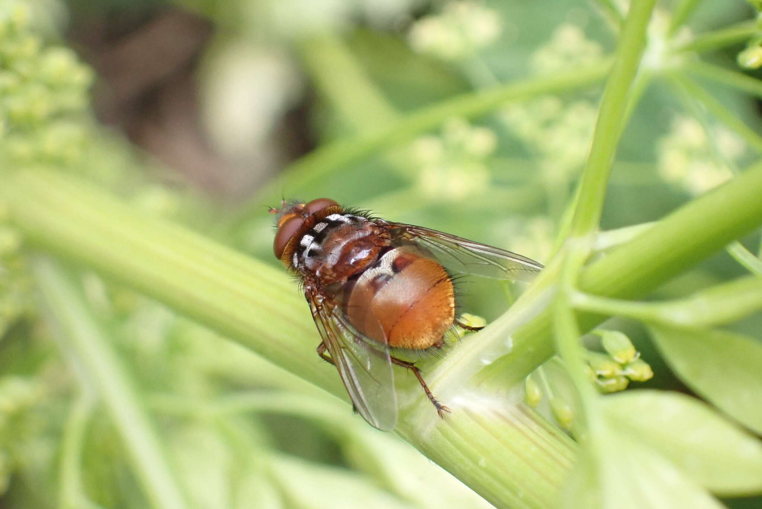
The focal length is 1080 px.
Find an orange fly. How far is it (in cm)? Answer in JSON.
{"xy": [379, 292], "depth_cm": 5.6}
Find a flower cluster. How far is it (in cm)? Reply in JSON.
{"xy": [597, 372], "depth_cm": 4.6}
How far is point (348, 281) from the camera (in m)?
0.06
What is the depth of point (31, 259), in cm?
7.1
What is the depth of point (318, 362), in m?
0.05
